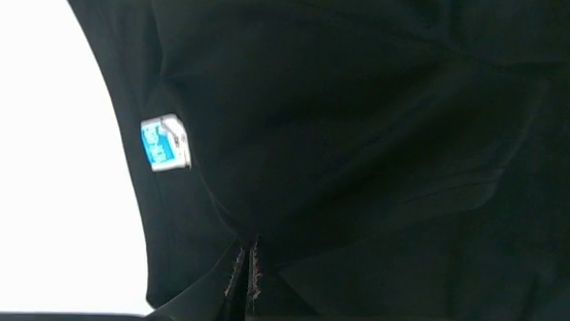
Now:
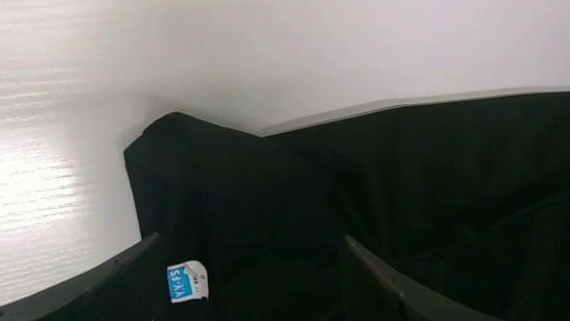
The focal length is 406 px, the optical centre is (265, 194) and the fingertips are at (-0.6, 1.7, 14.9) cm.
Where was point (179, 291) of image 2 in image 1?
[159, 156]
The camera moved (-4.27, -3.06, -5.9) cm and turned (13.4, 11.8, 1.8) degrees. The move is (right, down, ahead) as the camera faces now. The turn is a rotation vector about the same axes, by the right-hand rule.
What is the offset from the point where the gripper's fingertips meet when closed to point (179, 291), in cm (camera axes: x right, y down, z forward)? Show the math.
Match in image 1: (159, 156)
Lens distortion: small
Corrected for the turn = (159, 156) rotated by (-13.4, -11.8, -1.8) degrees = (62, 258)
Shift in x = 62 - 179 = -117 px
Pixels from centre = 62 - 265 = -203 px
Depth = (focal length × move right - pixels from centre × move ahead) / shift = (406 × (-4.27) - (-203) × (-5.9)) / (-117) = (-1733.62 - 1197.7) / (-117) = -2931.32 / (-117) = 25.1 cm
Right of the camera = (x - centre x) × depth / focal length = (179 - 265) × 25.1 / 406 = -5.3 cm
Down from the camera = (y - centre y) × depth / focal length = (291 - 194) × 25.1 / 406 = 6.0 cm
Offset = (right, down, depth) - fingertips = (-5.3, 6.0, 25.1) - (-0.6, 1.7, 14.9) = (-4.7, 4.3, 10.2) cm
Between the fingers? no
